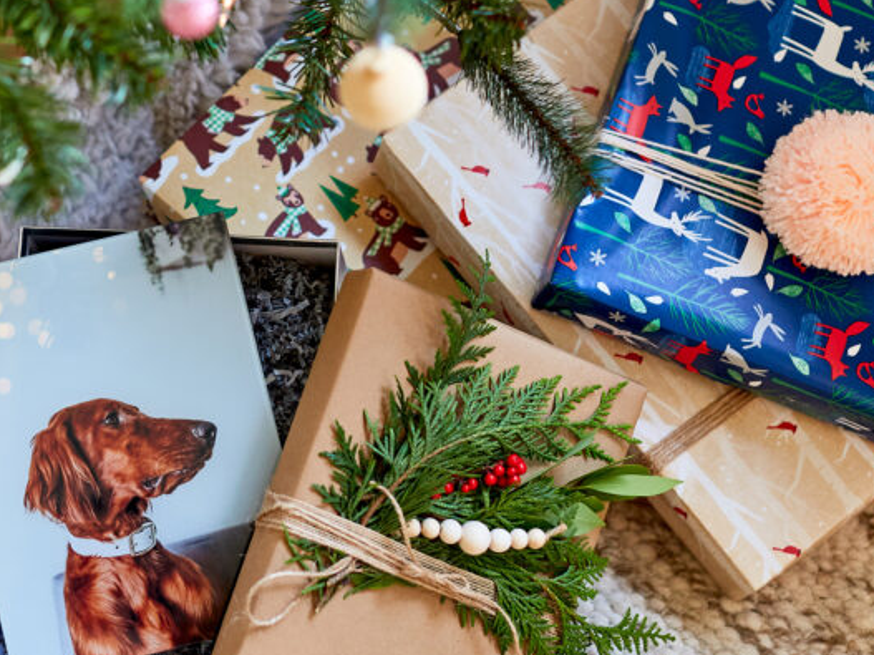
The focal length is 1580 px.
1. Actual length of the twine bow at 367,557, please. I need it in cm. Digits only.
13.2
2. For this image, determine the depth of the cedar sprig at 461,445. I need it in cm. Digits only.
86.3
